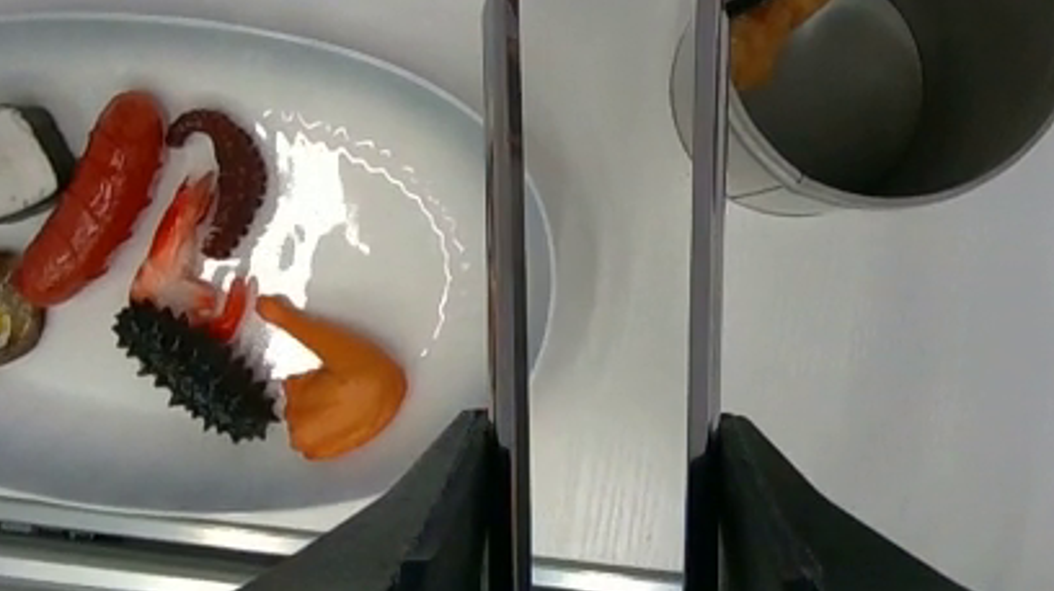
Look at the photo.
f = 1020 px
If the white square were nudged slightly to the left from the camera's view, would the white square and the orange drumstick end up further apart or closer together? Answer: further apart
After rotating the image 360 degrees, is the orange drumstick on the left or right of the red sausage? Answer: right
